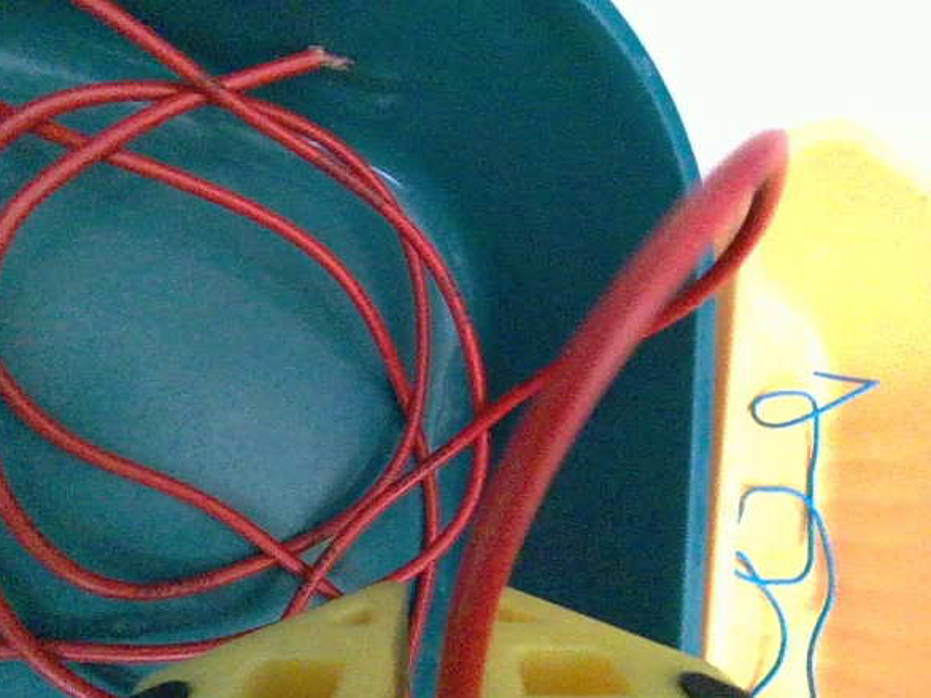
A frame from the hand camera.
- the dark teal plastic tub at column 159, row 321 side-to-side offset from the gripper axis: left: 54mm
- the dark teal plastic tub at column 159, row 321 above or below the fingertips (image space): above
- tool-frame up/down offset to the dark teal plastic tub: up: 29mm
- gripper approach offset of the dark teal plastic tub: 47mm
